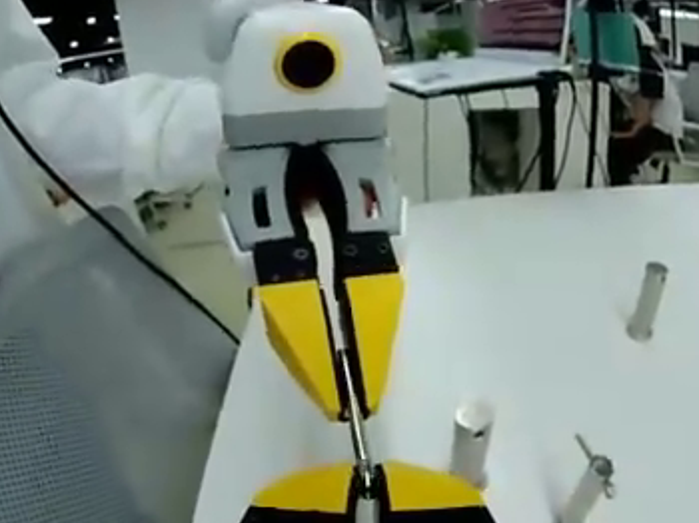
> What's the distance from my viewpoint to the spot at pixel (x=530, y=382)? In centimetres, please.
Estimated at 27.8 centimetres.
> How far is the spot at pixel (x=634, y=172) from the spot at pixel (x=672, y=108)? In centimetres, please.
About 45.5 centimetres, straight-line.
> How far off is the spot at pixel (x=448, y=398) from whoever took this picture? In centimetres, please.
About 27.9 centimetres from the camera.
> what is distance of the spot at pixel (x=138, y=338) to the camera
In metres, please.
That's 0.275 metres.
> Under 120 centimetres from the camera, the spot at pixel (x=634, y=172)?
no
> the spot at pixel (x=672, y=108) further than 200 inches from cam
no
